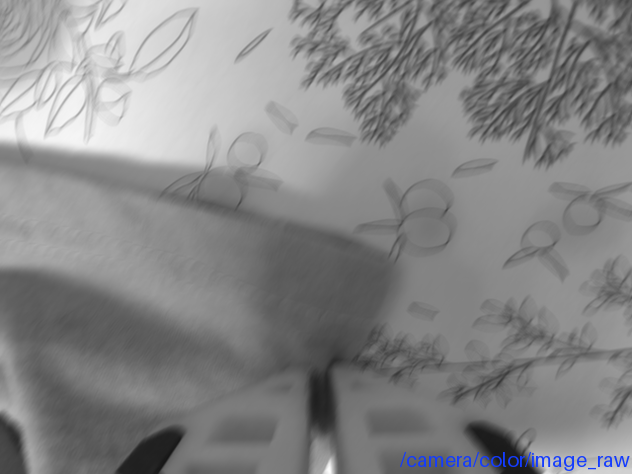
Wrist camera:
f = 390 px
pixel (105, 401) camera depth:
11 cm
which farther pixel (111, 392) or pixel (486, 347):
Pixel (111, 392)
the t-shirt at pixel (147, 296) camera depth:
10 cm
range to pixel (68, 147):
10 cm
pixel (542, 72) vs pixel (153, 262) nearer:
Pixel (542, 72)
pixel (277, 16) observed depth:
8 cm
